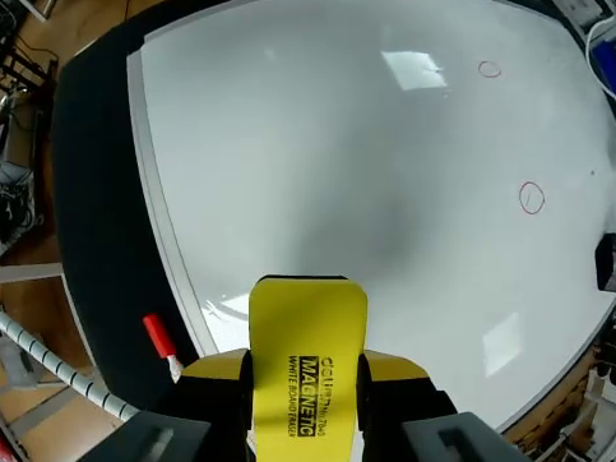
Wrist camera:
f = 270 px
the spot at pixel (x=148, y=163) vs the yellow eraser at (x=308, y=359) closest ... The yellow eraser at (x=308, y=359)
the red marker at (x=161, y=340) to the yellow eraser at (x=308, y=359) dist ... 15.8 cm
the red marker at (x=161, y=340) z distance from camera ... 18.4 cm
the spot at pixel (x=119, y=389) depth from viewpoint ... 18.4 cm
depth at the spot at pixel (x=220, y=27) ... 20.6 cm
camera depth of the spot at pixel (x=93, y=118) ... 19.5 cm
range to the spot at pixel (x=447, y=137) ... 21.0 cm
